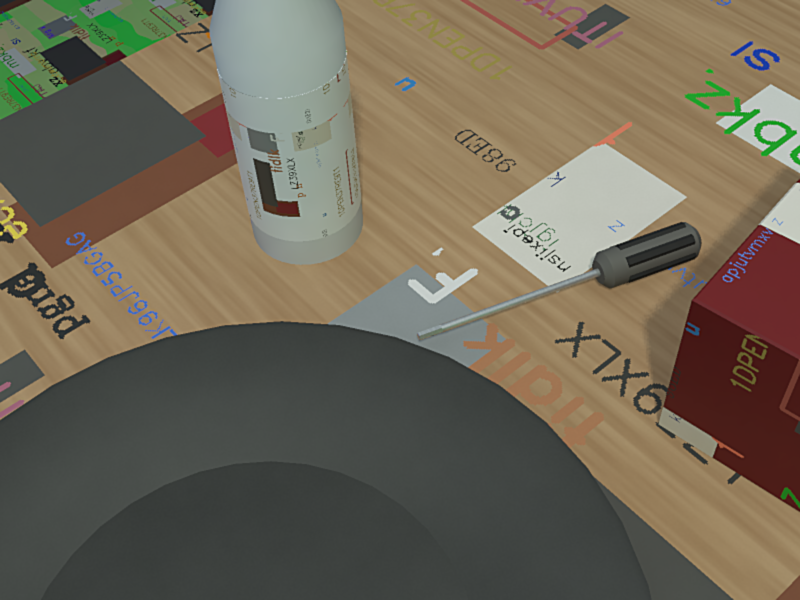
> How far does the surface at (219, 108) lie from the point of view of this shot? Tell me briefly.
In camera coordinates, the surface at (219, 108) has a depth of 0.526 m.
> Is the screwdriver at (609, 268) less than 1 m out from the lens? (Y/N)
Y
> What's the camera depth reading for the surface at (544, 3)? Tell me briefly.
In camera coordinates, the surface at (544, 3) has a depth of 0.572 m.
> how far the screwdriver at (609, 268) from the surface at (741, 423)
Tell me briefly.
The distance separating the screwdriver at (609, 268) and the surface at (741, 423) is roughly 0.093 m.
> Find the depth of the surface at (343, 89). Tell me briefly.
In this image, the depth of the surface at (343, 89) is roughly 0.401 m.
> How far is the surface at (458, 587) from where the picture was taken? Tell me briefly.
Relative to the camera, the surface at (458, 587) sits at a depth of 0.352 m.
> What's the camera's distance to the surface at (77, 597)? Tell me briefly.
The distance between the lens and the surface at (77, 597) is 0.355 m.
> Can you tell how far the surface at (453, 546) is from the camera? Tell me briefly.
Measured from the camera, the surface at (453, 546) is 0.360 m away.
